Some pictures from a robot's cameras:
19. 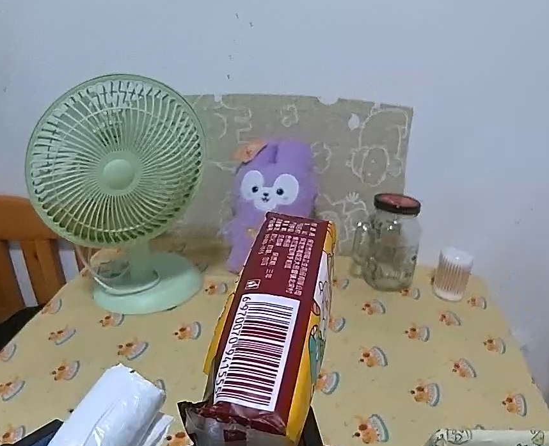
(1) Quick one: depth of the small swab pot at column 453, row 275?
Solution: 57.4 cm
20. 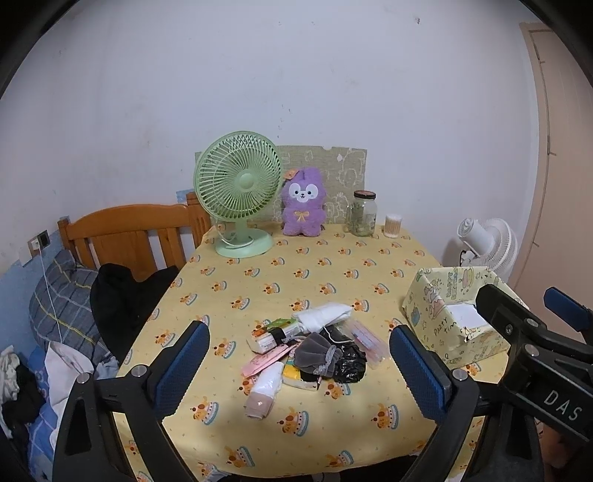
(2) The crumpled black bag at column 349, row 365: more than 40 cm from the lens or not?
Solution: No
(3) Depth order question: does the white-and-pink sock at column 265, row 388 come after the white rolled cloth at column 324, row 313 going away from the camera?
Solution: No
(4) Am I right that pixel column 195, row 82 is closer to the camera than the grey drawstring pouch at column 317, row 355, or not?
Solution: No
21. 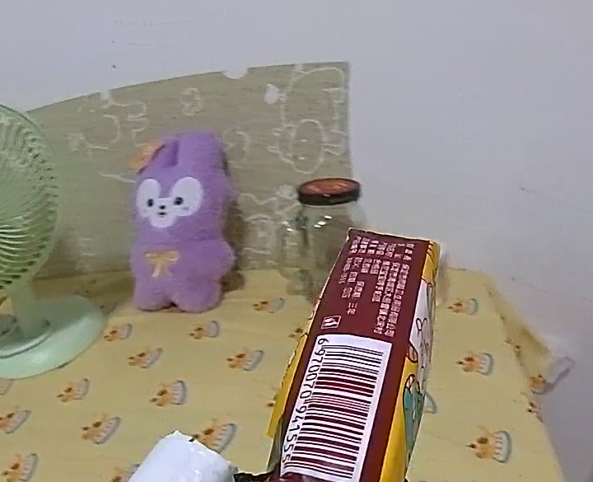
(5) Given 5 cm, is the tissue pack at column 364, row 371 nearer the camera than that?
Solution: No
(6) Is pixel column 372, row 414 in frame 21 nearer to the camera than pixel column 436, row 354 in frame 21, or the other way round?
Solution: Pixel column 372, row 414 in frame 21
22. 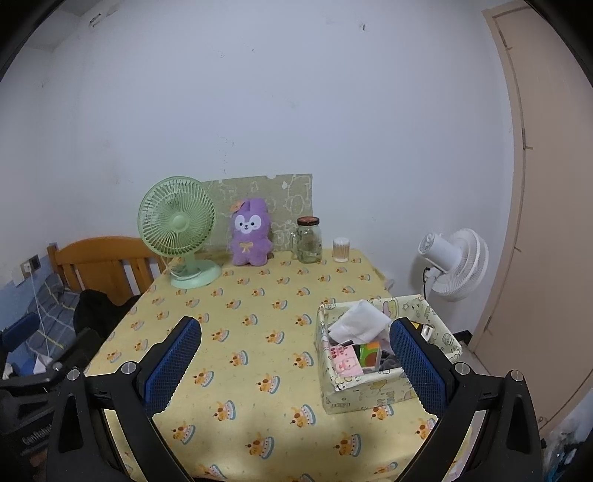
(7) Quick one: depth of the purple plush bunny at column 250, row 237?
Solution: 72.5 cm
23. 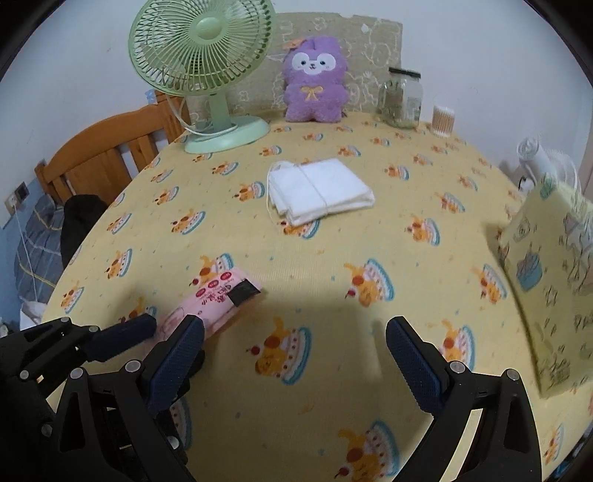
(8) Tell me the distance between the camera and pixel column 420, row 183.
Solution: 24.8 cm
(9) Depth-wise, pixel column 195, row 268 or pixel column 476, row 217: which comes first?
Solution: Pixel column 195, row 268
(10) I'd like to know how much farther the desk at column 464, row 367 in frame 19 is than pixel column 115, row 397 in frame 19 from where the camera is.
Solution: 31.1 cm
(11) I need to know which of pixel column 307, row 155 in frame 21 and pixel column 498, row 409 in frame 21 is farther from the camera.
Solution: Pixel column 307, row 155 in frame 21
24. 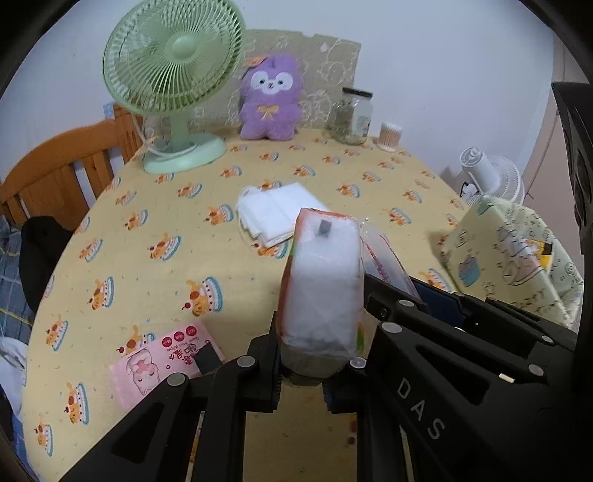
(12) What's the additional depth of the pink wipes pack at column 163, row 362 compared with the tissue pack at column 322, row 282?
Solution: 6.6 cm
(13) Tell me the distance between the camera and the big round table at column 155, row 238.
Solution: 22.5 cm
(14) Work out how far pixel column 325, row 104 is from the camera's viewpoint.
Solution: 50.5 cm
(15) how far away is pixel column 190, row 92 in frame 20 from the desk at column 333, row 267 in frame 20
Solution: 75.8 cm
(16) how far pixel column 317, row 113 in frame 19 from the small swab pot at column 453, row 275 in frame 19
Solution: 34.0 cm
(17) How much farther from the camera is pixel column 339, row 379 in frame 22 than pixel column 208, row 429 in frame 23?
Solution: 13.7 cm
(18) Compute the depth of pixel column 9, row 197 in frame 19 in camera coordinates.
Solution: 75.2 cm
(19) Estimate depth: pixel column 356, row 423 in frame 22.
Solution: 25.3 cm
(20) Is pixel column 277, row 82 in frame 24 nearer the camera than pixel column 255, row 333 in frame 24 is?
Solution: No
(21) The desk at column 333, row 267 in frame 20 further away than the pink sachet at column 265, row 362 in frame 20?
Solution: Yes
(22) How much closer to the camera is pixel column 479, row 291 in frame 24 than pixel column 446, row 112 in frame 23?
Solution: 17.5 cm
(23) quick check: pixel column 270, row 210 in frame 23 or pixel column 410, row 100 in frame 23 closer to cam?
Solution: Pixel column 270, row 210 in frame 23
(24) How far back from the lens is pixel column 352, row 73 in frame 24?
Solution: 44.3 cm
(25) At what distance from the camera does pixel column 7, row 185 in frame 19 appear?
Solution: 75.0 cm
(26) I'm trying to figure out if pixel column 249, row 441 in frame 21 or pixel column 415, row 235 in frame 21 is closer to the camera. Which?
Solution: Pixel column 249, row 441 in frame 21
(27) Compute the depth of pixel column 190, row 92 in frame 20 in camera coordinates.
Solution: 56.7 cm
